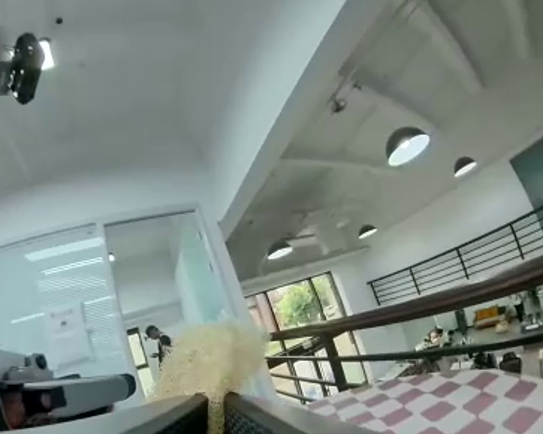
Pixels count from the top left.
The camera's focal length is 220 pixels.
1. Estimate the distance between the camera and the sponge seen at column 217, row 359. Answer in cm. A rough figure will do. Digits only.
9
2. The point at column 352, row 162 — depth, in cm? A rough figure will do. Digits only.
497
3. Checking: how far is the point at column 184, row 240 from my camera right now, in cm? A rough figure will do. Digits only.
212
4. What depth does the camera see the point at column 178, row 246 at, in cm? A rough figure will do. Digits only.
217
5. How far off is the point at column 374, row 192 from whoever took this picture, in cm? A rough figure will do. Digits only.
644
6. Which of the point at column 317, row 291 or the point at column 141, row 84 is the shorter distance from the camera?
point at column 141, row 84
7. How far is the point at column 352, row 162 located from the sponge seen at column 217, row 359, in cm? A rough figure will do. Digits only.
533
